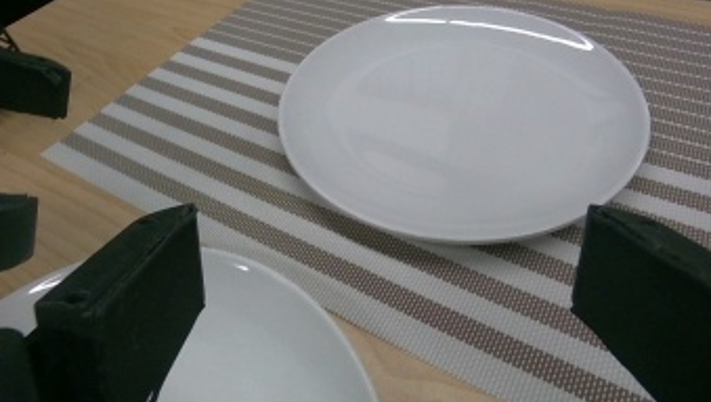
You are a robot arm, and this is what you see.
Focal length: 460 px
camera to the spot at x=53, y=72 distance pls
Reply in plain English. The range from the camera to the spot at x=53, y=72 is 7.4 in.
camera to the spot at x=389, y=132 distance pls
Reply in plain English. The range from the camera to the spot at x=389, y=132 is 10.5 in.
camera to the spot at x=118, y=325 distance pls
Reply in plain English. The range from the camera to the spot at x=118, y=325 is 2.4 in.
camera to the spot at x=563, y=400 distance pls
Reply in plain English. The range from the camera to the spot at x=563, y=400 is 6.7 in.
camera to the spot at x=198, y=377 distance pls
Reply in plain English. The range from the camera to the spot at x=198, y=377 is 7.2 in.
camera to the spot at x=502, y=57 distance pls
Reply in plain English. The range from the camera to the spot at x=502, y=57 is 11.7 in.
